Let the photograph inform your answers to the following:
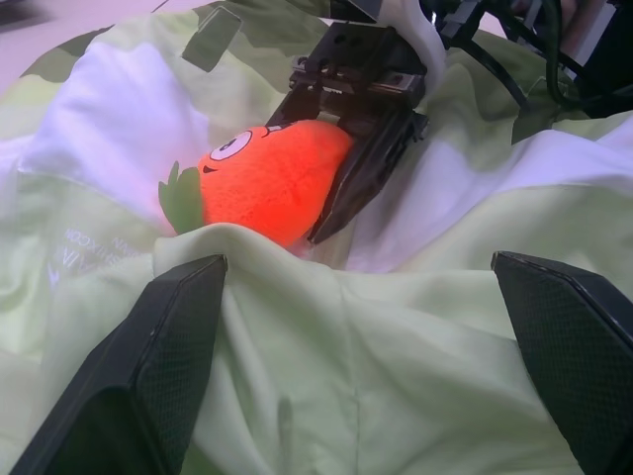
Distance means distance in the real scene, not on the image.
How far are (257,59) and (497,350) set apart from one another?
0.237m

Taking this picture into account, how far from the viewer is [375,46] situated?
0.167m

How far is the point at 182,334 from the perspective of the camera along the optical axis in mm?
72

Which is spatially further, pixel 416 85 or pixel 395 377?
pixel 416 85

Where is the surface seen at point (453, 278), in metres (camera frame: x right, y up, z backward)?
(0.040, -0.012, -0.115)

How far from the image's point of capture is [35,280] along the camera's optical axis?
14.9 centimetres

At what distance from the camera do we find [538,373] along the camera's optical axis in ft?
0.258

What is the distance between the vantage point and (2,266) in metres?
0.153

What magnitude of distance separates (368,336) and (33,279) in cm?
13.5

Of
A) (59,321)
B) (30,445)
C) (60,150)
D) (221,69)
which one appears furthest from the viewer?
(221,69)

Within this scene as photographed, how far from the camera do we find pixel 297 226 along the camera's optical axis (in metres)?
0.153

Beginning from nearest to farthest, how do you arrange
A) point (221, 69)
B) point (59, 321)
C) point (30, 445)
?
point (30, 445), point (59, 321), point (221, 69)

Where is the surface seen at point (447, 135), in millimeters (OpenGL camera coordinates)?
(69, 55, -204)

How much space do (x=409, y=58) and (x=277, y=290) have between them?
0.422ft

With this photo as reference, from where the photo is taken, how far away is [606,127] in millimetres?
190

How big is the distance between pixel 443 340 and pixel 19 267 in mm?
161

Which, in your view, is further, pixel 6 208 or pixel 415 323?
pixel 6 208

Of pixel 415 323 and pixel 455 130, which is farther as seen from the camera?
pixel 455 130

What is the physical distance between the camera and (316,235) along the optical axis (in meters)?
0.165

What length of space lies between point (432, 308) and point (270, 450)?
0.055 metres

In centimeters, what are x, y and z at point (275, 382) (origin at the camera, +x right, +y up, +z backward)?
(-1.0, -3.4, -9.3)

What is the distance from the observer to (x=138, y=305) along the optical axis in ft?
0.234

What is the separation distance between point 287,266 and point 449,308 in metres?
0.046
